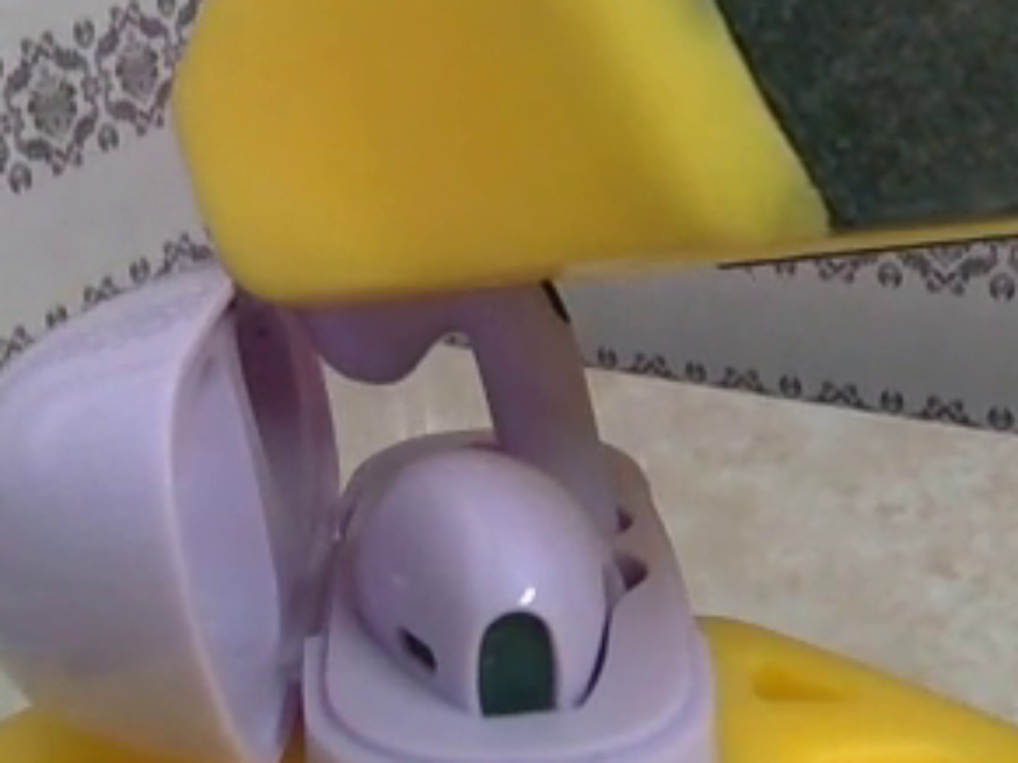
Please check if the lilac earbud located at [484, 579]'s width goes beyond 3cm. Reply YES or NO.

NO

